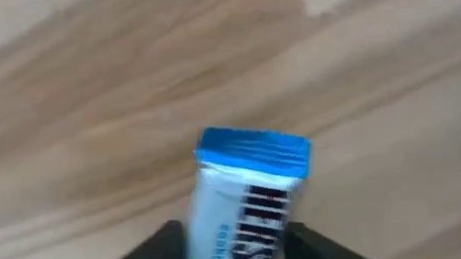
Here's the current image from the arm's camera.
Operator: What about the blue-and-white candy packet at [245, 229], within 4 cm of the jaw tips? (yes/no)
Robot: Yes
